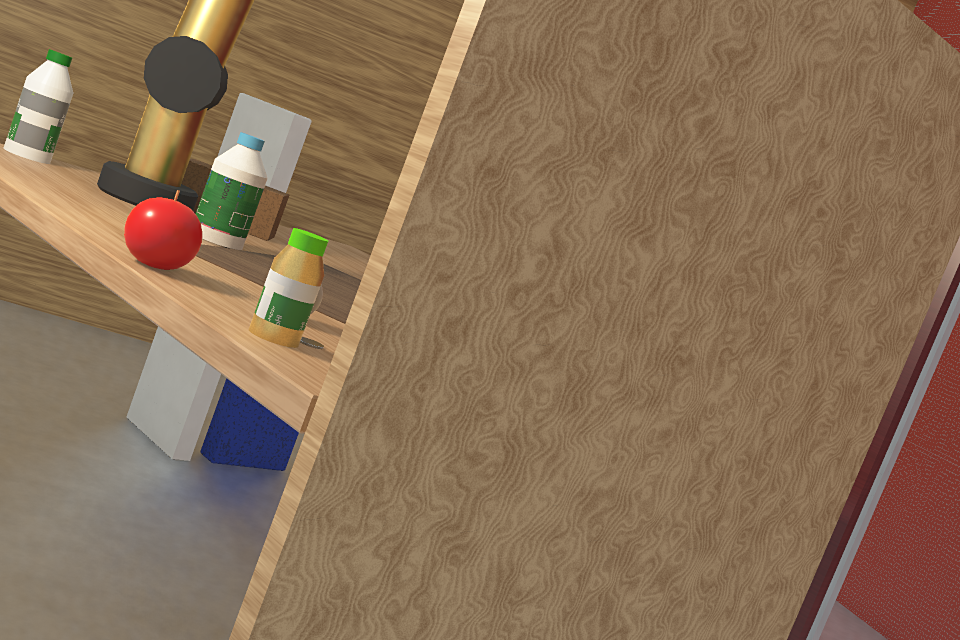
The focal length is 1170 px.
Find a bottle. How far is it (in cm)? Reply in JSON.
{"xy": [290, 290], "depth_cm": 93.0}
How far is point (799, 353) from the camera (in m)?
1.127
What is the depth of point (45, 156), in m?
1.506
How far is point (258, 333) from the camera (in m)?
0.937
